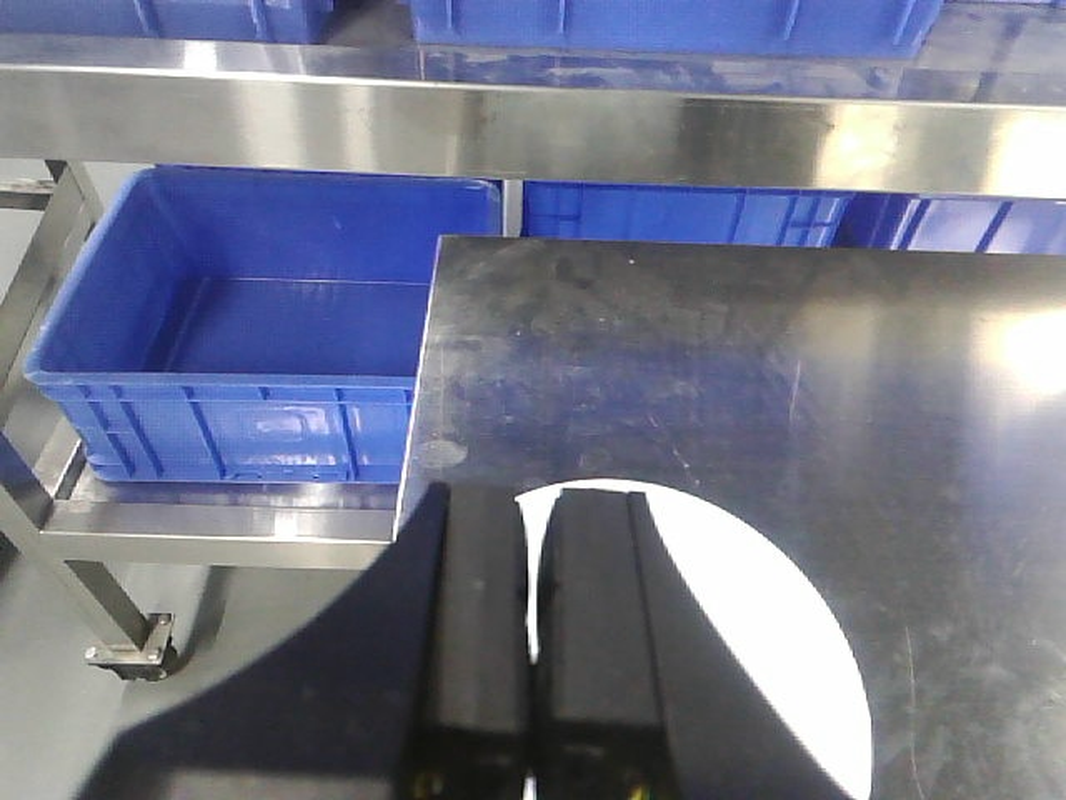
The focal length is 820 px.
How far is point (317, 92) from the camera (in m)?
0.458
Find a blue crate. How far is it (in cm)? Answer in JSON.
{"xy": [890, 29], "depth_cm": 49.8}
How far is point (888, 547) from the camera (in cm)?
38.7
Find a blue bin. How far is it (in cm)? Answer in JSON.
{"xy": [617, 212], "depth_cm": 97.1}
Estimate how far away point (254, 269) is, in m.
1.091
